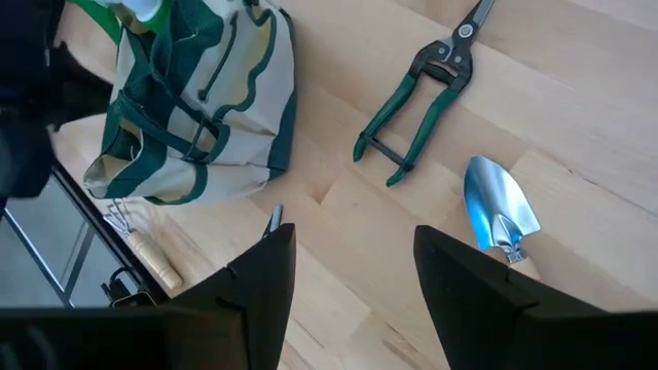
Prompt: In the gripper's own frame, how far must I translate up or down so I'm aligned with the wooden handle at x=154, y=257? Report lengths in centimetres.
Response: Down: 17.6 centimeters

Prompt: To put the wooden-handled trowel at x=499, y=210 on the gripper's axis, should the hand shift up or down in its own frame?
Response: Down

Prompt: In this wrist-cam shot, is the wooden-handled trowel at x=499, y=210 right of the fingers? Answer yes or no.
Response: Yes

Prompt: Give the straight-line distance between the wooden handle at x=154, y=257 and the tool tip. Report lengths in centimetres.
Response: 38.6 centimeters

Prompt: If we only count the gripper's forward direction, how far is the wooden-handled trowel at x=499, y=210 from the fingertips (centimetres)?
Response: 12.6 centimeters

